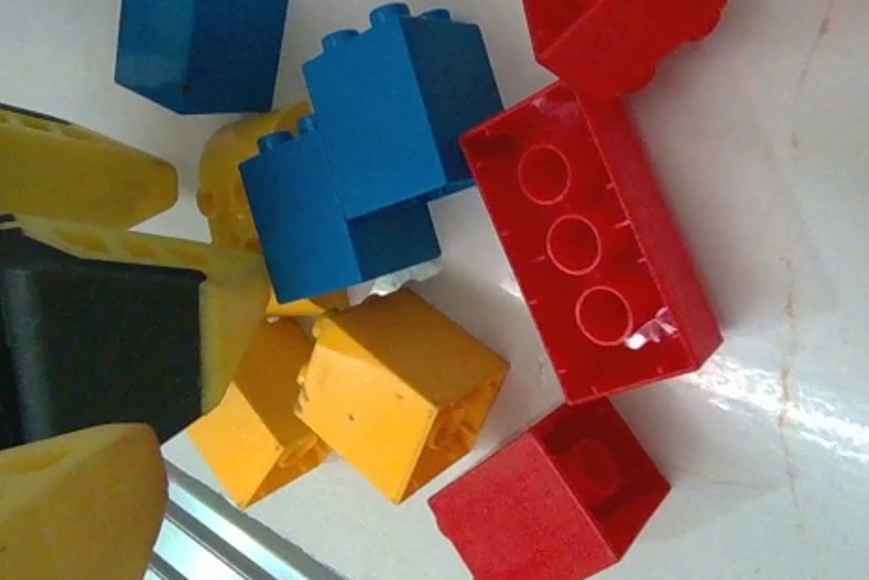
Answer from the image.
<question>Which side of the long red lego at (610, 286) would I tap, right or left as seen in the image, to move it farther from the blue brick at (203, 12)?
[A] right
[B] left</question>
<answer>B</answer>
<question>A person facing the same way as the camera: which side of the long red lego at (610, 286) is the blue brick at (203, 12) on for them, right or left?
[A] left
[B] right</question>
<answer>A</answer>
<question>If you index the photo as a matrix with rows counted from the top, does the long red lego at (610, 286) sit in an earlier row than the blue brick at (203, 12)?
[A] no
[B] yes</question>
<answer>A</answer>
